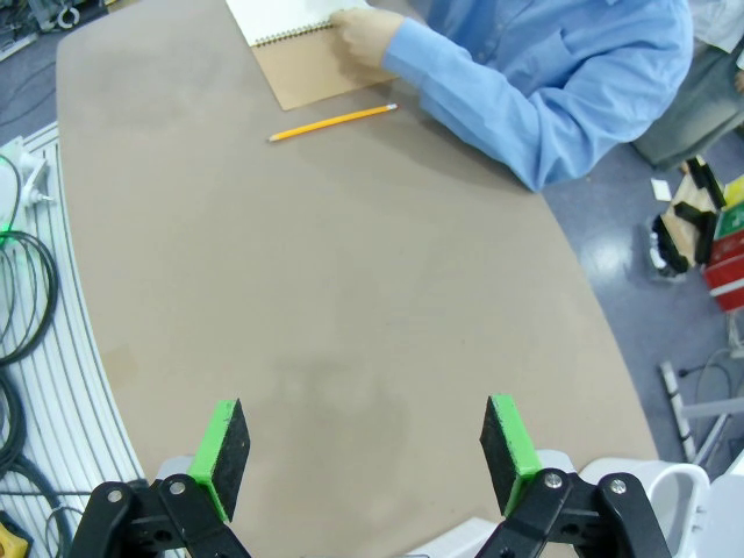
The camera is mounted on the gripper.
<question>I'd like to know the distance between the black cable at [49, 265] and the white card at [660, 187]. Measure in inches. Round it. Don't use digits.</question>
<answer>ninety-four inches</answer>
